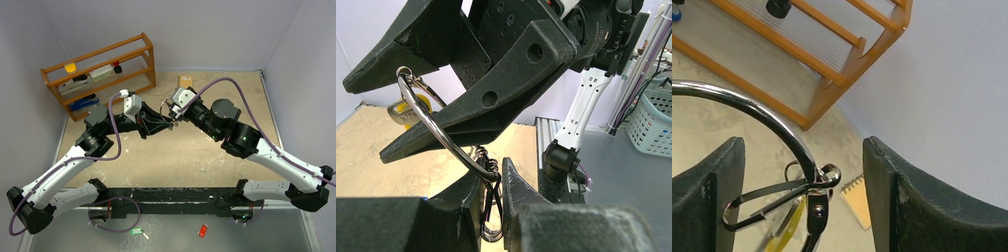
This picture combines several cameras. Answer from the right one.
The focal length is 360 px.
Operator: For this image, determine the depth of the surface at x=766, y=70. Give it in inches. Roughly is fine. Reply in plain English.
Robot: The surface at x=766, y=70 sits 29 inches from the camera.
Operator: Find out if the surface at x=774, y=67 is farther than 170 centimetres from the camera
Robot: Nope
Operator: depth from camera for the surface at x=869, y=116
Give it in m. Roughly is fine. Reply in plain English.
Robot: From the viewpoint of this photo, the surface at x=869, y=116 is 0.81 metres away.
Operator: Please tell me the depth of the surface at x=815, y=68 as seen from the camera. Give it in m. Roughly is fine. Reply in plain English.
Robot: Relative to the camera, the surface at x=815, y=68 sits at a depth of 0.60 metres.
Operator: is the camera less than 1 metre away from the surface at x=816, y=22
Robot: Yep
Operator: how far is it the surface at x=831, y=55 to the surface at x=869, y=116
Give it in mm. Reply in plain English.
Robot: The actual distance between the surface at x=831, y=55 and the surface at x=869, y=116 is close to 202 millimetres.
